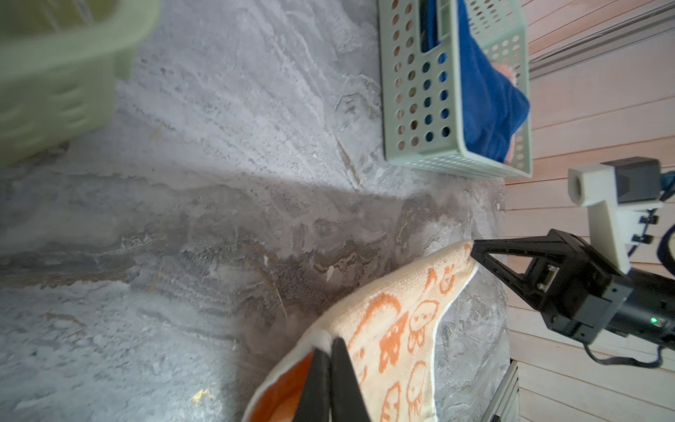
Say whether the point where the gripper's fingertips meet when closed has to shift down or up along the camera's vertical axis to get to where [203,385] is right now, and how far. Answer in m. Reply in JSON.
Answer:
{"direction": "down", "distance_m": 0.041}

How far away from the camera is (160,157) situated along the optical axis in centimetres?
12.7

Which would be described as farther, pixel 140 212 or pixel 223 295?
pixel 223 295

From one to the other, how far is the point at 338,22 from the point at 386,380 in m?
0.313

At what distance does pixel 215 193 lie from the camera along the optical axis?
0.145 m

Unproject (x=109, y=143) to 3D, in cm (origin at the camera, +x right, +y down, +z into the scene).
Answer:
(-10.7, -3.3, 11.4)

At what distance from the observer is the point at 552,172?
59.9cm

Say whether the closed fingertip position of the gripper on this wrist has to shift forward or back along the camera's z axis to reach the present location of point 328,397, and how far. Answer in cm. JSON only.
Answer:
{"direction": "back", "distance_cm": 2.6}

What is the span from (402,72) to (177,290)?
0.834ft

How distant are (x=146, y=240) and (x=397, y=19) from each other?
0.283 m

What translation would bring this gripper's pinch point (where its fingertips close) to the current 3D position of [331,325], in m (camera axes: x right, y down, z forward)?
(0.001, -0.008, 0.005)

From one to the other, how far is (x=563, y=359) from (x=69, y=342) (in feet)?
2.982

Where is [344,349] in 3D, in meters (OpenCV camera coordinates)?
(0.005, 0.045, 0.086)

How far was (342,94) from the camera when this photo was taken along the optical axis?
22.1 centimetres

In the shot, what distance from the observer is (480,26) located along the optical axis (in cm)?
38.0

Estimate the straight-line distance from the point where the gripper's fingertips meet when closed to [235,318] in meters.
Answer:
0.084

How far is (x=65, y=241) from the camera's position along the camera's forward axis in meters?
0.104

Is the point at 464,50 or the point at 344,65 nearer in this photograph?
the point at 344,65

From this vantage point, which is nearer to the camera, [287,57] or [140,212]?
[140,212]

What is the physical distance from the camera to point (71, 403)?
0.340 ft

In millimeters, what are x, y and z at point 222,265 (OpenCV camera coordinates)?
(-67, 28, 147)

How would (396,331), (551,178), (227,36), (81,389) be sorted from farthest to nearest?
(551,178), (396,331), (227,36), (81,389)

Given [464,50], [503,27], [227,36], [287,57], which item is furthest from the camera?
[503,27]

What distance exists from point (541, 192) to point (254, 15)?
0.758 metres

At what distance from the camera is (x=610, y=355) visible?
543 mm

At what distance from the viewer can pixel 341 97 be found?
219mm

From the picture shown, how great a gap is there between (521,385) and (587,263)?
68.0cm
